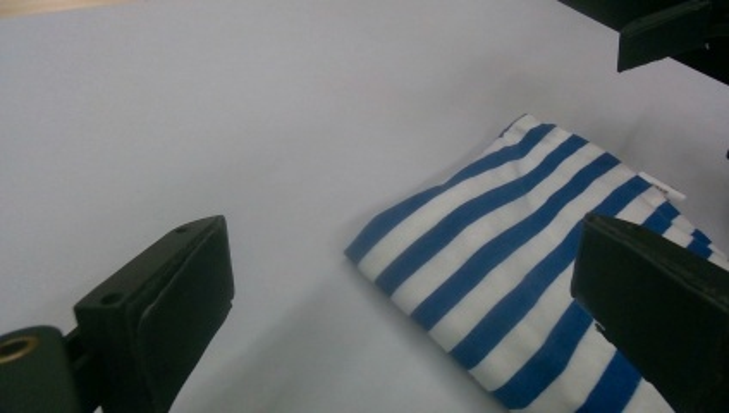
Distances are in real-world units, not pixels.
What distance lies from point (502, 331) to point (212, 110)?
0.179 meters

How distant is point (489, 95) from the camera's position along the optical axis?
0.867ft

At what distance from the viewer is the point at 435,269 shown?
0.157 m

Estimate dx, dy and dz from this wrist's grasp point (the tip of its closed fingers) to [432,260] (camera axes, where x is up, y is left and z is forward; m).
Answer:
(-0.016, -0.019, 0.046)

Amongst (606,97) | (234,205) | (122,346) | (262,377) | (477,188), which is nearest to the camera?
(122,346)

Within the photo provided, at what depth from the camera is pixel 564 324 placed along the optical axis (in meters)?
0.152

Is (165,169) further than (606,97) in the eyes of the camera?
No

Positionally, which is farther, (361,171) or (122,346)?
(361,171)

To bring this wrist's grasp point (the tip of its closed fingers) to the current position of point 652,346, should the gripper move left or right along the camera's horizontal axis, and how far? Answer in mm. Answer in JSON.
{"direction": "right", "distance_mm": 43}

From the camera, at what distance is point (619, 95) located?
0.301 metres

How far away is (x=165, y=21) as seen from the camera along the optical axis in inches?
9.65

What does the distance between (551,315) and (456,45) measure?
23.1 cm

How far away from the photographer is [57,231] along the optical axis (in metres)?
0.144

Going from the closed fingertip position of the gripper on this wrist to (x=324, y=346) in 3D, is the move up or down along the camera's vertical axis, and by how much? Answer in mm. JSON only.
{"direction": "down", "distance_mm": 44}

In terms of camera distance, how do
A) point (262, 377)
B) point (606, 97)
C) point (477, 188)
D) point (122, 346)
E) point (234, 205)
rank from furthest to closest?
point (606, 97) > point (477, 188) > point (234, 205) > point (262, 377) > point (122, 346)

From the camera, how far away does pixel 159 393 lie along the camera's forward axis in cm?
6.3

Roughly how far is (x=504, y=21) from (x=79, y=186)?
1.183ft

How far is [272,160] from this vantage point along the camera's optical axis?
188mm

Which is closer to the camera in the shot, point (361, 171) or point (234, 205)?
point (234, 205)

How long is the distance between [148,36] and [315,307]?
20.5 centimetres

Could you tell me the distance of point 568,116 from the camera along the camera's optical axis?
0.879 feet

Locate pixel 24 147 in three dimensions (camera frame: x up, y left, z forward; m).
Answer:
(0.026, 0.152, 0.165)

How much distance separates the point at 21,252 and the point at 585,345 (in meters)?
0.218

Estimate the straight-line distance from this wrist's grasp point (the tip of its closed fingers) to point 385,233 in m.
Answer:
0.051

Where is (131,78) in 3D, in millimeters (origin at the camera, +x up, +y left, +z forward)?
(71, 129, 206)

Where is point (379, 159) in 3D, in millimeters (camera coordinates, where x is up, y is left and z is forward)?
(25, -8, 201)

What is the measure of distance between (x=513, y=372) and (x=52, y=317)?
0.541 ft
